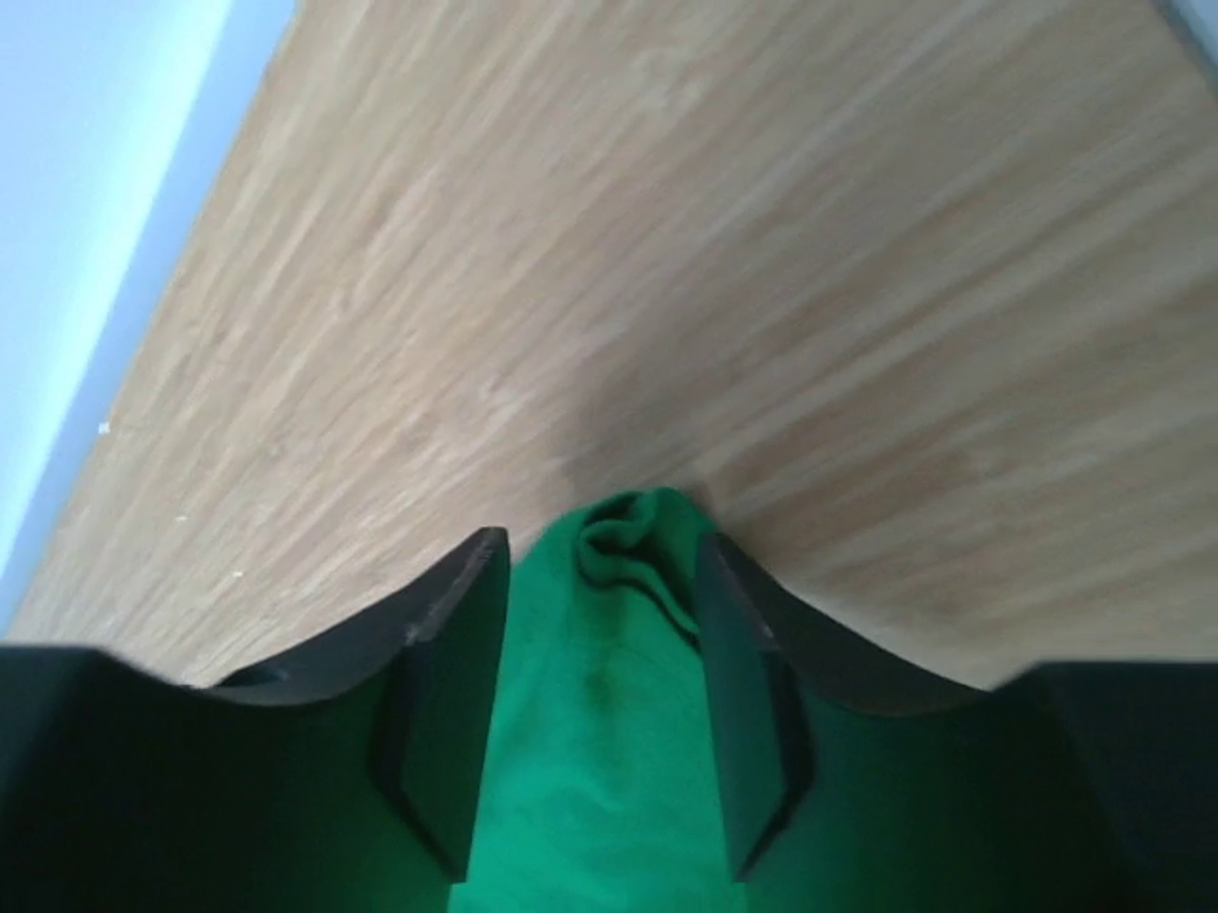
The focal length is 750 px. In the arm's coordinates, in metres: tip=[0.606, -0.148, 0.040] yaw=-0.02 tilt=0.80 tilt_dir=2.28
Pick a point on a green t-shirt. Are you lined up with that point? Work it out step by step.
Green t-shirt: pixel (638, 543)
Where the gripper would land, going straight down: (630, 526)
Gap right in the image ≈ 0.002 m
Gap up in the image ≈ -0.004 m
Image right, in the arm's axes = (cos(yaw), sin(yaw)) = (cos(-0.02), sin(-0.02)) = (1.000, -0.020)
Image up, in the arm's axes = (-sin(yaw), cos(yaw)) = (0.020, 1.000)
Move = gap right × image right + gap up × image up = 0.002 × (1.000, -0.020) + (-0.004) × (0.020, 1.000) = (0.002, -0.004) m
Goal = tip + move = (0.606, -0.148) + (0.002, -0.004) = (0.608, -0.152) m
Distance to move = √(0.002² + (-0.004)²) = 0.004 m
Lined up (within 0.02 m)? 0.004 < 0.02, so yes
